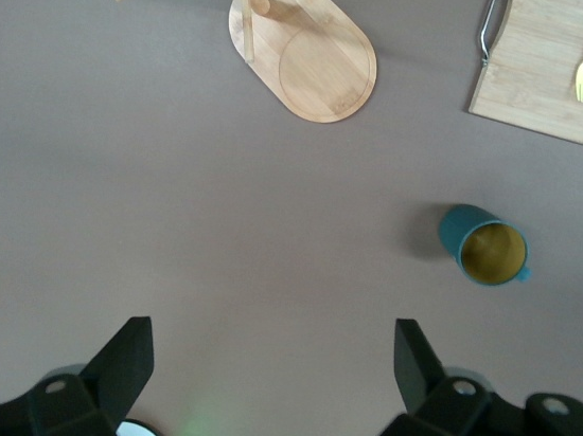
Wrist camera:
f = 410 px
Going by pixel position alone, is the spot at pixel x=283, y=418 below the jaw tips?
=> yes
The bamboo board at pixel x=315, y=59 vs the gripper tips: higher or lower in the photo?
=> higher
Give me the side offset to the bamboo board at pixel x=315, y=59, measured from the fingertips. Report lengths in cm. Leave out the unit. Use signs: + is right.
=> 3.1
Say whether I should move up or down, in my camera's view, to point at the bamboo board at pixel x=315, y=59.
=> up
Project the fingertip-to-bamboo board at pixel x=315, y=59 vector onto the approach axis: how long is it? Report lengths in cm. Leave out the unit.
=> 39.5
